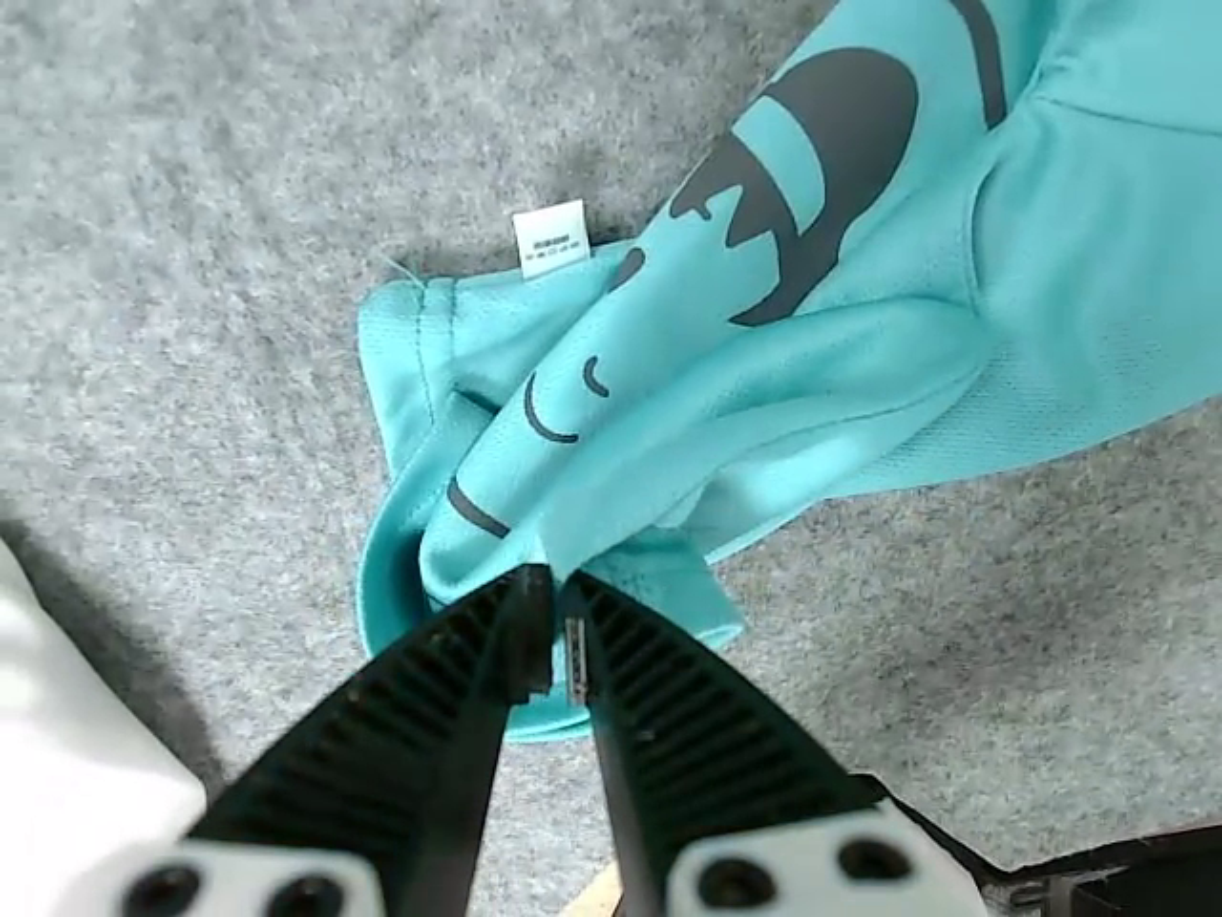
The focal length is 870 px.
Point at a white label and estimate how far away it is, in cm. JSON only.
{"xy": [550, 237], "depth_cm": 18.1}
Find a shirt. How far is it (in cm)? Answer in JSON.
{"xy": [862, 344], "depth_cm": 16.8}
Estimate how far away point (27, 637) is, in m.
0.225
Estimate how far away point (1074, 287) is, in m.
0.170
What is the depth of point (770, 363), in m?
0.167
